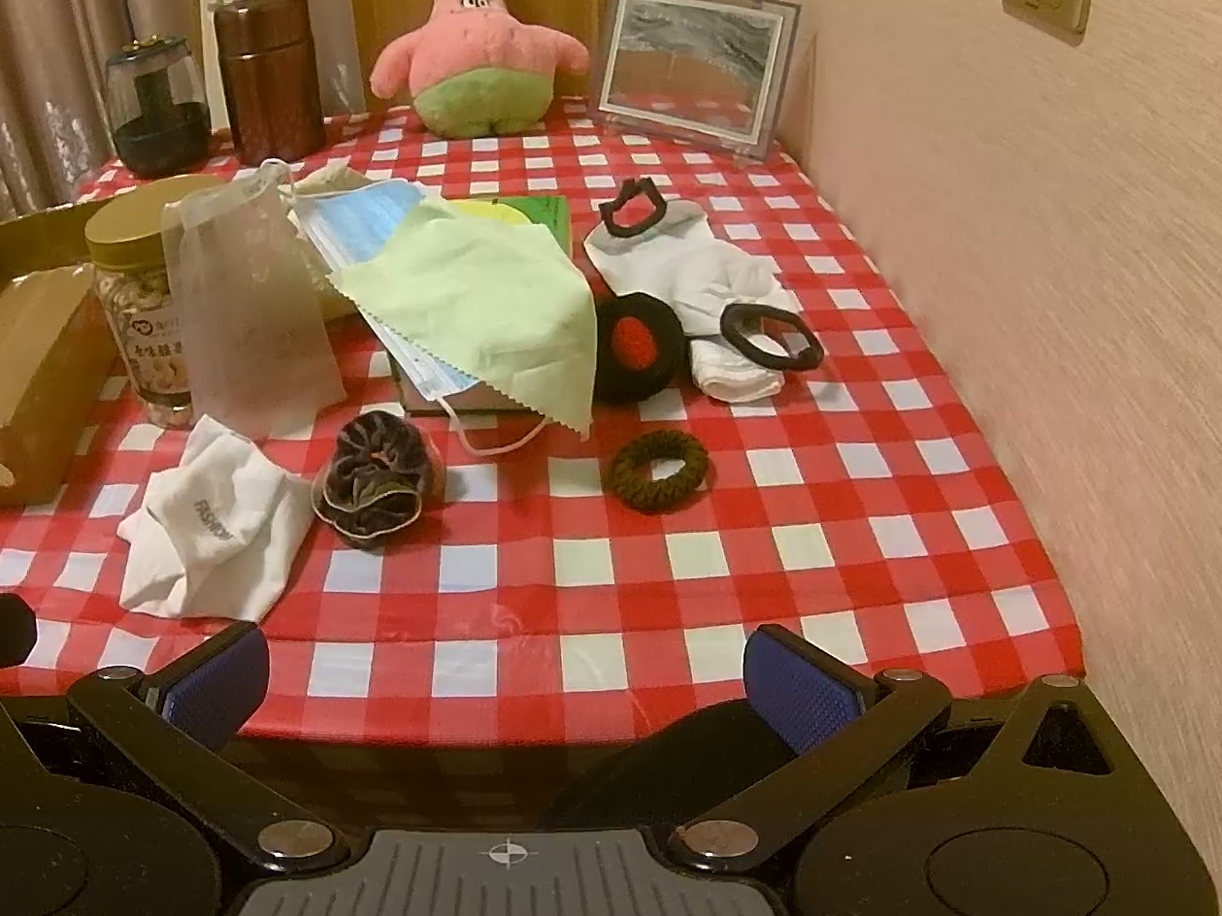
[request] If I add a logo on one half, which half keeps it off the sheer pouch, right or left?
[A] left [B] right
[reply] [B] right
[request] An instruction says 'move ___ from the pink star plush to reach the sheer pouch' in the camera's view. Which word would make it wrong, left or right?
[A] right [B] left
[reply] [A] right
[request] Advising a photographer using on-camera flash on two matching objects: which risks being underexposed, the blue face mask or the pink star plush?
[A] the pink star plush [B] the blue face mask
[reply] [A] the pink star plush
